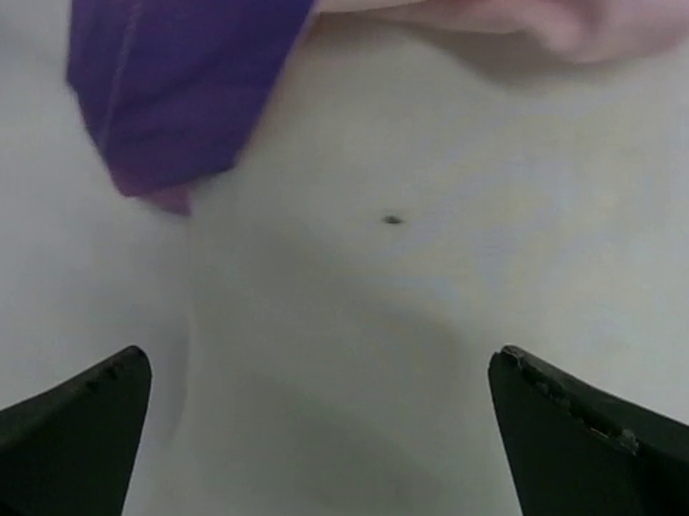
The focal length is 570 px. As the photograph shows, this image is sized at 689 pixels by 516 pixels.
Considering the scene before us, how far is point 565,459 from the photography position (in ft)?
0.342

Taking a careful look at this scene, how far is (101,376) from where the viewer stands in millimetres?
116

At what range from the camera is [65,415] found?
0.321 ft

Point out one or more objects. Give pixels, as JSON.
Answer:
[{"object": "pillow", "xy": [198, 56]}]

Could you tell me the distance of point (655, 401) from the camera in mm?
195

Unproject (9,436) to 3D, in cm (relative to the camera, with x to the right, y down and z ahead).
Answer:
(-5.2, 2.8, 8.5)

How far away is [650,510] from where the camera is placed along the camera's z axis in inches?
3.05

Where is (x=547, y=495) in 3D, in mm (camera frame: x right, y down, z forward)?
(40, 47, 113)

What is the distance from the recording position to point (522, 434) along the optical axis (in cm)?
12.7

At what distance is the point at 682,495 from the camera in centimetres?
7.1

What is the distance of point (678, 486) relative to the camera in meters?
0.072
